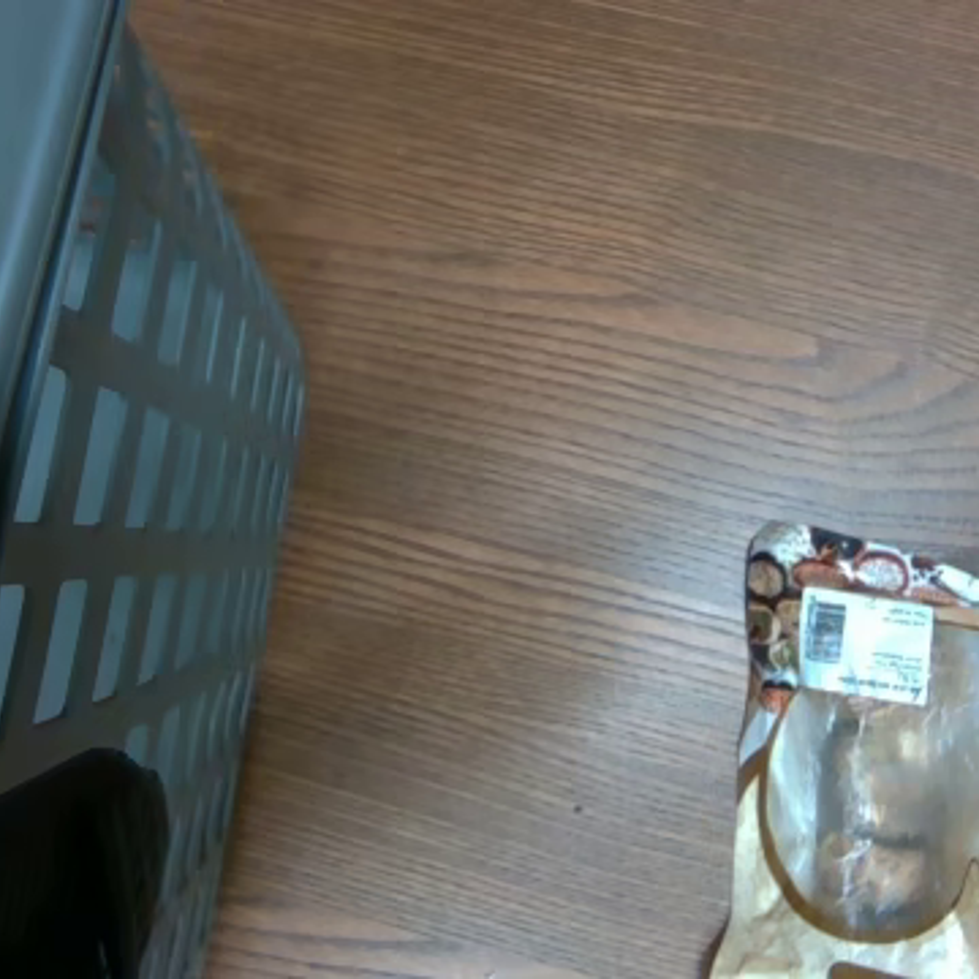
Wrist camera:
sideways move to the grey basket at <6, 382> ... Left: 69 millimeters.
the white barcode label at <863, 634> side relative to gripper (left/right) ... Right.
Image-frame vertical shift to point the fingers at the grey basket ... Up.
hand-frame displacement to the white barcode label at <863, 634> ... Right: 111 millimeters, down: 127 millimeters, forward: 211 millimeters.
